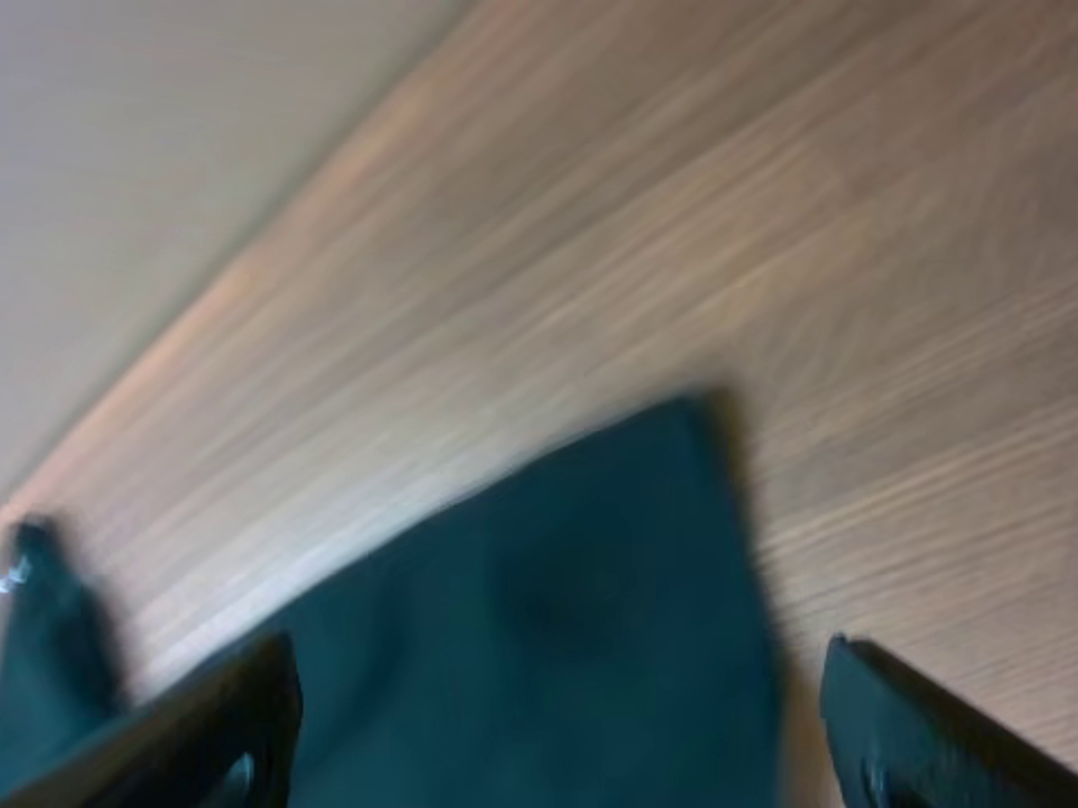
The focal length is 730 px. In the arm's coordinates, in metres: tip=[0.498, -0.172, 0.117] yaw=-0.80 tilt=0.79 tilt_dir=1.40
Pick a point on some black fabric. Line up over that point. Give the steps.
Black fabric: pixel (535, 649)
Where the gripper would land: (808, 600)
Error right in the image: about -0.091 m
Error up in the image: about -0.020 m
Image right, in the arm's axes = (cos(yaw), sin(yaw)) = (cos(-0.80), sin(-0.80)) = (0.697, -0.717)
Image up, in the arm's axes = (-sin(yaw), cos(yaw)) = (0.717, 0.697)
Move = error right * image right + error up * image up = -0.091 * (0.697, -0.717) + (-0.020) * (0.717, 0.697) = (-0.078, 0.051) m
Target = tip + move = (0.498, -0.172) + (-0.078, 0.051) = (0.420, -0.121) m
Distance to move = sqrt((-0.078)^2 + 0.051^2) = 0.093 m
Lined up already (within 0.02 m)? 0.093 >= 0.02, so no
